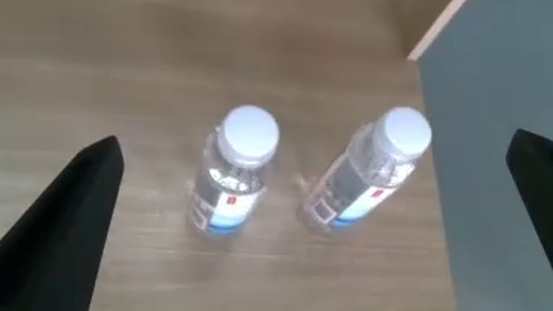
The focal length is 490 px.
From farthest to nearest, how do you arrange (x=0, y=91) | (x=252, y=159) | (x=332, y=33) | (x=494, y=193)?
(x=494, y=193) > (x=332, y=33) > (x=0, y=91) > (x=252, y=159)

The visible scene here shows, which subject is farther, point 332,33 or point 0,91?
point 332,33

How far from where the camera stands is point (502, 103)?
167.0 cm

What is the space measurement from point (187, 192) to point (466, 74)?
140.8cm

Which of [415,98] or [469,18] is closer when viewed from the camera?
[415,98]

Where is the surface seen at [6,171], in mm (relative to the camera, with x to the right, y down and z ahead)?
(-259, 15, 474)

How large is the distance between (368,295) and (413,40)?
34.1 centimetres

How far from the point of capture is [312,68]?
2.018ft

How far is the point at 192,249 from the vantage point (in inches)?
19.30

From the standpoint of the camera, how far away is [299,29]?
630 millimetres

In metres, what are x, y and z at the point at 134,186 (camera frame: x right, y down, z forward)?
(-0.143, 0.032, 0.502)

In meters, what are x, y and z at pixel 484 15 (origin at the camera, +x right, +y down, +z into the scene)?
(0.756, -0.504, 1.803)

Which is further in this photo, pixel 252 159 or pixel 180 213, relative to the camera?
pixel 180 213

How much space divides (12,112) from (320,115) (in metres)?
0.333

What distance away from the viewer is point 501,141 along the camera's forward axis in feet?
5.239

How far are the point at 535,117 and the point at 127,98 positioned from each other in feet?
5.103

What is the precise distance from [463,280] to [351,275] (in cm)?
99.2

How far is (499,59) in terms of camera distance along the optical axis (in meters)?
1.741

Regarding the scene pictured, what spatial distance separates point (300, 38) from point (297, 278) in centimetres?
29.9

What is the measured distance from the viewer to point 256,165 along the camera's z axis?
0.348m

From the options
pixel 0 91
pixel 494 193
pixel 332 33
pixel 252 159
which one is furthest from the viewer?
pixel 494 193

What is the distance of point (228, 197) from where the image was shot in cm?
36.8

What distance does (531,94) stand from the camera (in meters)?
1.718
